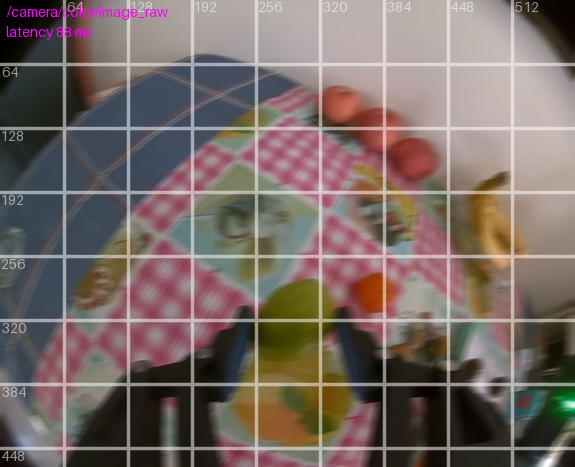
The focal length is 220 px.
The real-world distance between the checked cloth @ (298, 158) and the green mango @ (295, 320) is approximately 213 mm.
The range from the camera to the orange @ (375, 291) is 190 mm.
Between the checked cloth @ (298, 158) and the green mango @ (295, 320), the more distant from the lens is the checked cloth.
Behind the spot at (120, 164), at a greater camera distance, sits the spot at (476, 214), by 57 mm.
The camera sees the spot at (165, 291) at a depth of 164 mm.
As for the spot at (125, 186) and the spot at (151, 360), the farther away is the spot at (125, 186).
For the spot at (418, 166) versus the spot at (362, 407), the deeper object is the spot at (418, 166).
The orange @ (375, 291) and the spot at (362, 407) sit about 120 mm from each other.
